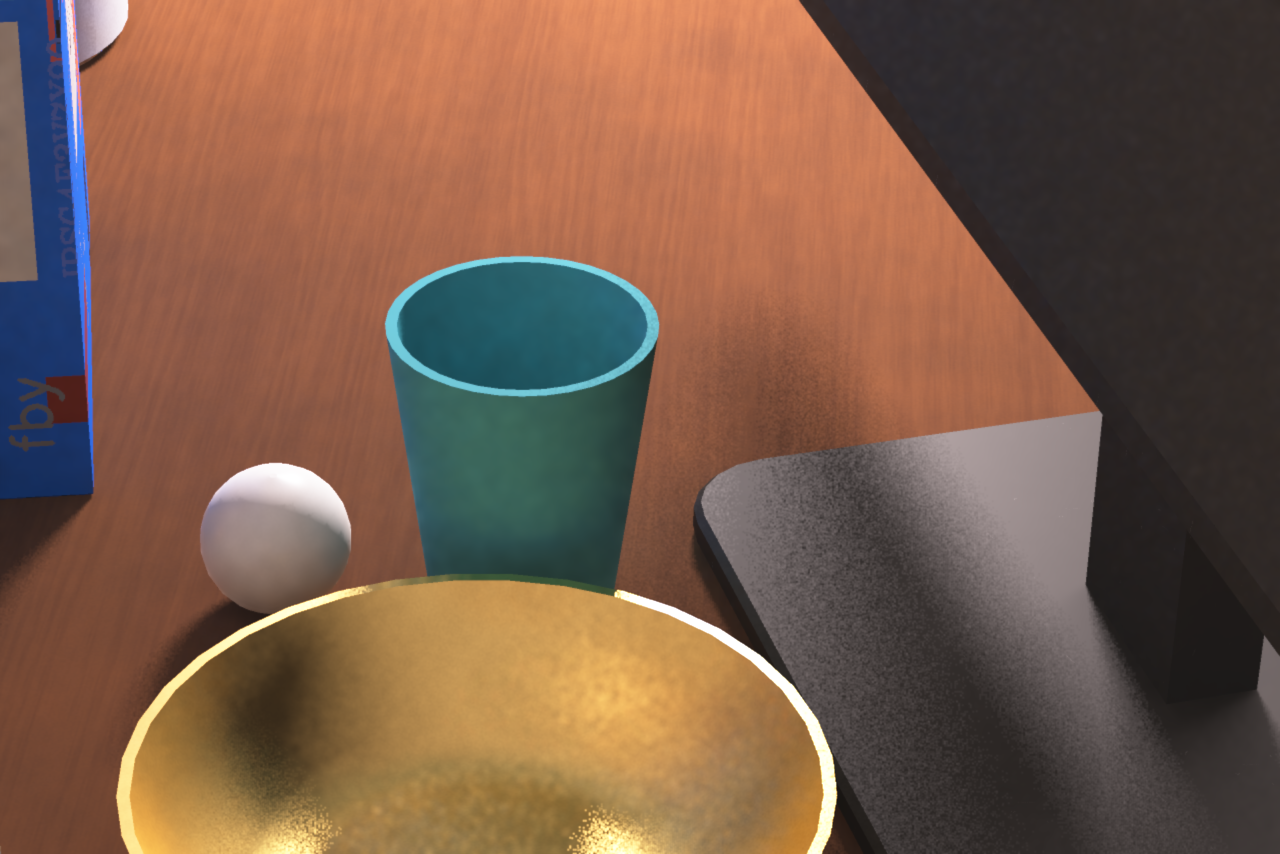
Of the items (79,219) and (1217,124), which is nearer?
(1217,124)

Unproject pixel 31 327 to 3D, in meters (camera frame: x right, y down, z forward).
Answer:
(-0.164, -0.027, 1.004)

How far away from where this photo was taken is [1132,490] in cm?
94.7

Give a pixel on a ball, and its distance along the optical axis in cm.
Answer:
(275,538), 96.3 cm

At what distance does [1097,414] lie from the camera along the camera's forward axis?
1061mm

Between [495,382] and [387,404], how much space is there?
0.295ft

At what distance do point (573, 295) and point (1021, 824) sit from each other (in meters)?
0.189

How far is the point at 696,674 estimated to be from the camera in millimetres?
924

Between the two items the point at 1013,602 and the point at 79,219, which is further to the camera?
the point at 79,219

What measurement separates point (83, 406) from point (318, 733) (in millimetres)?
146

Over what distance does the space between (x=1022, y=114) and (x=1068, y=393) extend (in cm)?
15.1

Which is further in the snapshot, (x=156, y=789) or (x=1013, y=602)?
(x=1013, y=602)

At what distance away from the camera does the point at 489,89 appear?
124.8 centimetres

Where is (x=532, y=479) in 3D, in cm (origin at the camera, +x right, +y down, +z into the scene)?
(-2.7, 1.3, 94.3)

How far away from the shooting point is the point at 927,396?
1087mm

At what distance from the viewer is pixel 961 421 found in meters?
1.076

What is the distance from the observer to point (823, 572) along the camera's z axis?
3.254 ft

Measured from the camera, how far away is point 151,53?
1.266 metres
